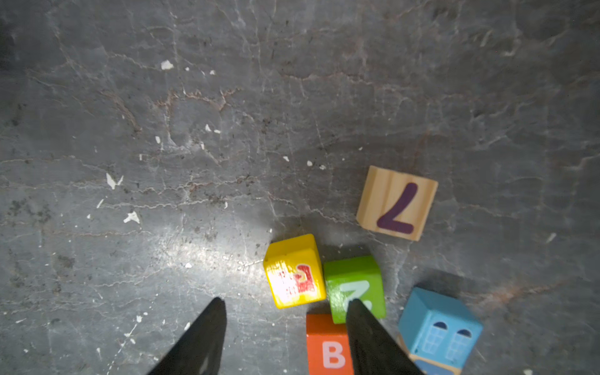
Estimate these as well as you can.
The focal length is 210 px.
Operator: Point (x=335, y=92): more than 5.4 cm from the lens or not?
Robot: yes
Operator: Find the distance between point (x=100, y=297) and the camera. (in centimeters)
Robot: That's 15 cm.
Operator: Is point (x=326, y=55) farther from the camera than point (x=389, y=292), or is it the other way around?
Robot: Probably point (x=389, y=292).
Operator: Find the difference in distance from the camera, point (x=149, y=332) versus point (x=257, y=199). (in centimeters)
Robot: By about 3 cm.
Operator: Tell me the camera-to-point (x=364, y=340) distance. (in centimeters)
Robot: Roughly 8 cm.
